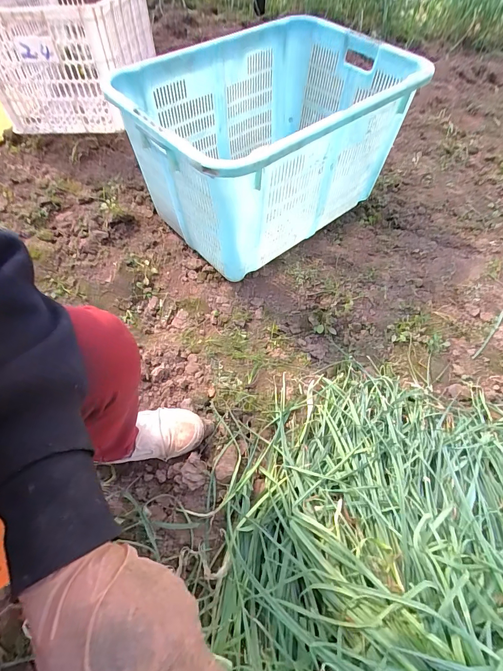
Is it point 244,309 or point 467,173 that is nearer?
point 244,309

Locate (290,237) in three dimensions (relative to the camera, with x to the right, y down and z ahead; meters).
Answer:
(0.110, -0.277, 0.950)

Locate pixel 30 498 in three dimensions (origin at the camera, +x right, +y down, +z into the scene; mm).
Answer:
(-124, 91, 187)

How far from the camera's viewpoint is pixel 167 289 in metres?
0.934

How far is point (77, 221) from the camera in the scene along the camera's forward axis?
102.4 centimetres

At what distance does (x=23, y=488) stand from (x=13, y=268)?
0.153 m

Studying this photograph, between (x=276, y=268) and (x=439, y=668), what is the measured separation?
0.829 meters

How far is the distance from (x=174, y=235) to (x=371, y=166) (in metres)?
0.612

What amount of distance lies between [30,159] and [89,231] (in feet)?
1.581

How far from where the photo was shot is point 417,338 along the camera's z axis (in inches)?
34.21

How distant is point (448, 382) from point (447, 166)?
3.278ft

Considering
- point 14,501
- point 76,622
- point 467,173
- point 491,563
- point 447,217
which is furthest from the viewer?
point 467,173

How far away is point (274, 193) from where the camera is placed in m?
0.731

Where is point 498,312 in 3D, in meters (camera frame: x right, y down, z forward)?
(0.688, -0.064, 0.932)

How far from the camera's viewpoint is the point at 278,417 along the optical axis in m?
0.726

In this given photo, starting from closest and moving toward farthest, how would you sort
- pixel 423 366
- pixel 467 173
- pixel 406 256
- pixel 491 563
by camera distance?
pixel 491 563 → pixel 423 366 → pixel 406 256 → pixel 467 173

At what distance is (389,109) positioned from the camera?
77.9 cm

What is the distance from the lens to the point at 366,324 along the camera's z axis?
0.902m

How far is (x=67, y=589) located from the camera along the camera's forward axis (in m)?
0.173

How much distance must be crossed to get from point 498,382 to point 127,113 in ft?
3.525

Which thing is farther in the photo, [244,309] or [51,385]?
[244,309]

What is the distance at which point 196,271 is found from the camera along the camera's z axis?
935 millimetres

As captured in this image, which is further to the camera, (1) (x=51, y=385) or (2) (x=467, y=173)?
(2) (x=467, y=173)
